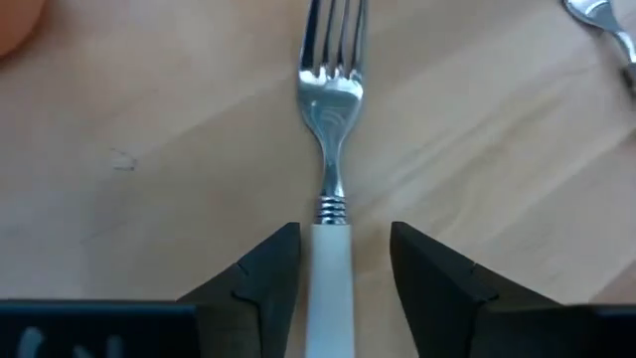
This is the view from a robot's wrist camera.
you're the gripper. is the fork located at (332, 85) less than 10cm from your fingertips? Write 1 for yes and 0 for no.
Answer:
1
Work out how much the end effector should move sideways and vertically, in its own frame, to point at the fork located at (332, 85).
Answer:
left: 0.6cm and up: 4.9cm
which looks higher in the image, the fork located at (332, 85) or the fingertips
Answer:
the fork located at (332, 85)
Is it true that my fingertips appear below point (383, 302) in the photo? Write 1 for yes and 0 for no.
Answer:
0
